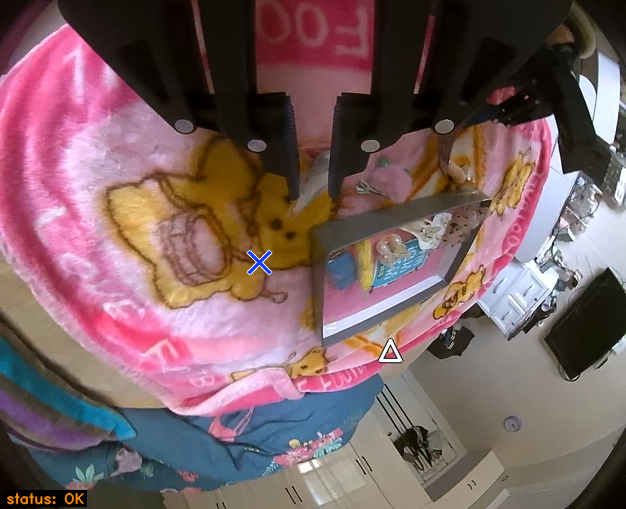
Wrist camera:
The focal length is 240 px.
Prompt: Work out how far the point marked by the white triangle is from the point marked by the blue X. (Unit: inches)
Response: 20.7 inches.

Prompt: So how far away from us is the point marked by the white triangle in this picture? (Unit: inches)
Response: 23.9 inches.

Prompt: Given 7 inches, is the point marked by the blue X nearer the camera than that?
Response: No.

